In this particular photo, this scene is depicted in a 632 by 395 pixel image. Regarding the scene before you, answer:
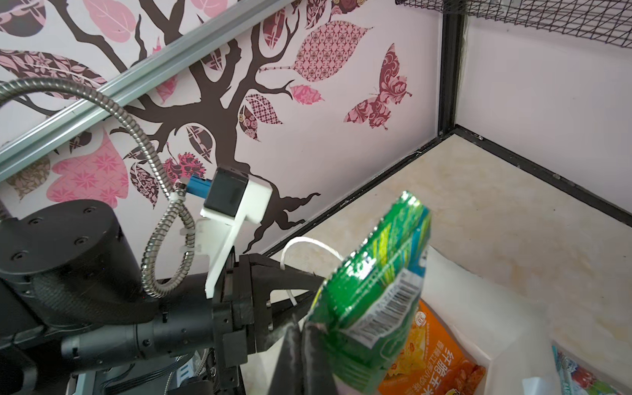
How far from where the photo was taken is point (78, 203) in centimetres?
16.5

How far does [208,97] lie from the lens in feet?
1.419

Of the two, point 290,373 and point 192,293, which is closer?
point 290,373

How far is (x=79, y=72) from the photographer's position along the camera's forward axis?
336mm

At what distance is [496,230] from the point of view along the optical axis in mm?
515

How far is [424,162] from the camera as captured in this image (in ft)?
2.183

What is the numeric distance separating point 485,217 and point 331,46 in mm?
438

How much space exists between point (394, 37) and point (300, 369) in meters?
0.604

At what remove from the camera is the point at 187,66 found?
0.365 m

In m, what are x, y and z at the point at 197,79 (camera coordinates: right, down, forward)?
(-0.198, -0.184, 0.410)

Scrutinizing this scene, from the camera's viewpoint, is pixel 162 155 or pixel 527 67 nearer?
pixel 162 155

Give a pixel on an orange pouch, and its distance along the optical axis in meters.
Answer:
(432,369), 0.370 meters

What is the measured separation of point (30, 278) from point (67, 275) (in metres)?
0.015

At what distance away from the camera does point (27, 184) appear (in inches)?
15.00

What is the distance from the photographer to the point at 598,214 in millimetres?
483

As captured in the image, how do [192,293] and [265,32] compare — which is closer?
[192,293]

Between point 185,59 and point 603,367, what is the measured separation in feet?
2.297

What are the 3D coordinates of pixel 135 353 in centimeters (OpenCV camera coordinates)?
(-13.5, 11.0, 18.7)
